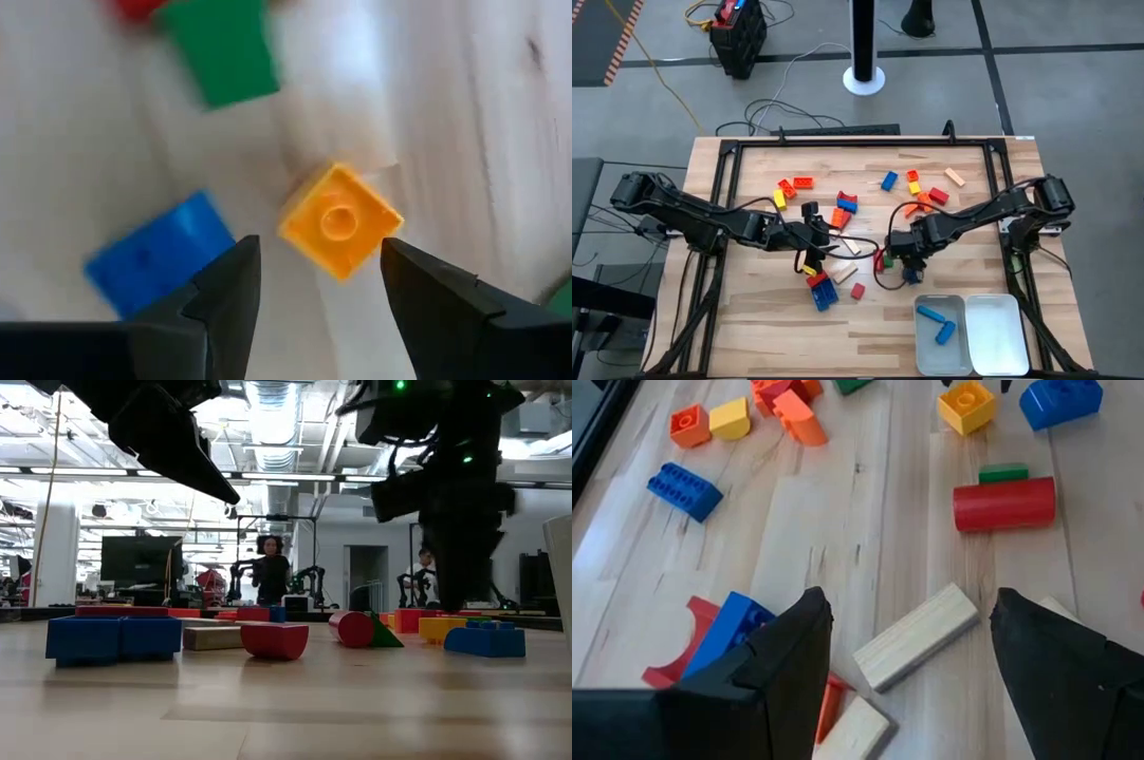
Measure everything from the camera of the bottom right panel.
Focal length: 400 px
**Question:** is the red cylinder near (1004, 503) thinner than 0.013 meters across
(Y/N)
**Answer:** N.

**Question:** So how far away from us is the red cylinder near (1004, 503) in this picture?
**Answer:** About 0.251 meters.

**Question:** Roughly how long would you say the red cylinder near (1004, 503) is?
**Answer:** About 0.062 meters.

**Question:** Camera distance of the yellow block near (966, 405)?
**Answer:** About 0.304 meters.

